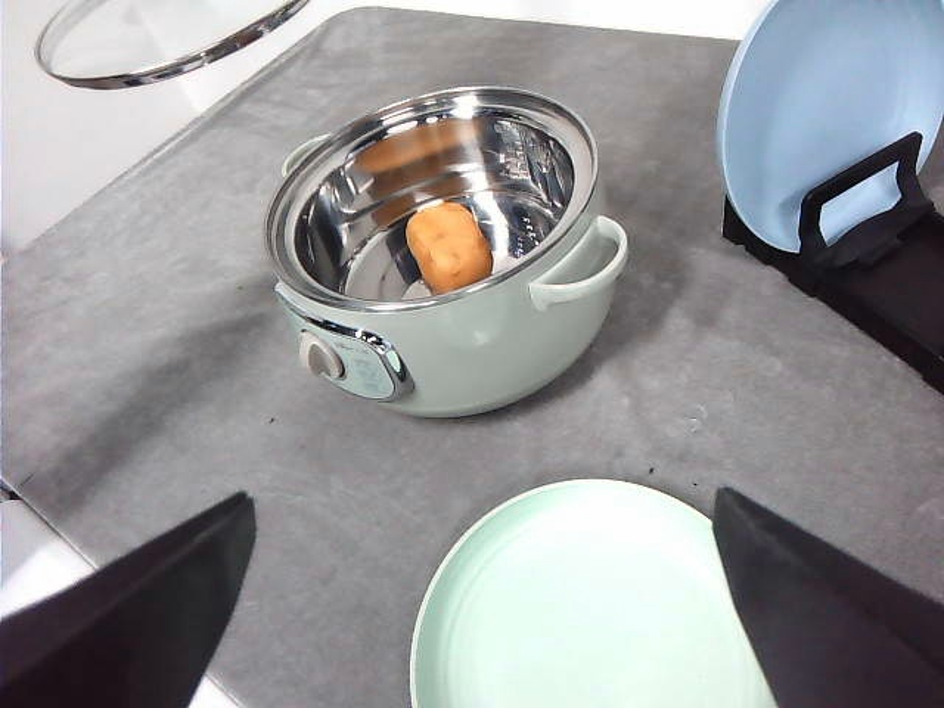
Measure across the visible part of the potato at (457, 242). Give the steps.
True size ≈ 5.3 cm
Edge pixels: (416, 260), (481, 232)
Size in pixels = √((481 - 416)² + (260 - 232)²) = 71 px
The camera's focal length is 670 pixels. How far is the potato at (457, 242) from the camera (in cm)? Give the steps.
Distance = focal length · true size / size in pixels = 670 · 5.3 / 71 = 50.0 cm
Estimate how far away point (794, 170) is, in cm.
49.5
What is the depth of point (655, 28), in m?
0.794
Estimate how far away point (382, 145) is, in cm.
53.3
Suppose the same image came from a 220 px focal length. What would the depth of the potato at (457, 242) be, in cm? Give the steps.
Distance = focal length · true size / size in pixels = 220 · 5.3 / 71 = 16.4 cm
